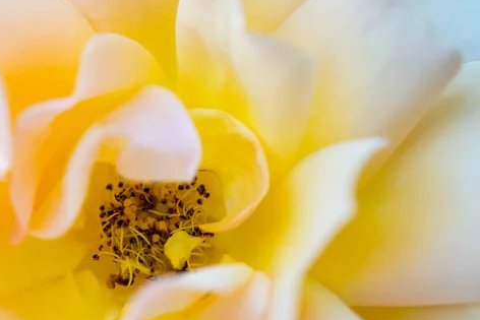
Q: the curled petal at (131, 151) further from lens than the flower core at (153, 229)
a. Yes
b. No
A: b. No
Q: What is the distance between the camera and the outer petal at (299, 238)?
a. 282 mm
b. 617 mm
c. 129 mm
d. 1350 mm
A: c. 129 mm
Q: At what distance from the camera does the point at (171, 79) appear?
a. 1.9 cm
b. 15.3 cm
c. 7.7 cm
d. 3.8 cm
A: b. 15.3 cm
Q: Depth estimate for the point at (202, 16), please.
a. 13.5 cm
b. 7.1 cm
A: a. 13.5 cm
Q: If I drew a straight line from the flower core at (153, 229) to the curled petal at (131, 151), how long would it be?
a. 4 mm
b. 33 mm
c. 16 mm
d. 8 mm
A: b. 33 mm
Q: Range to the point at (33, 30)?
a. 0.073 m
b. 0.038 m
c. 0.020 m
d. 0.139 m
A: d. 0.139 m
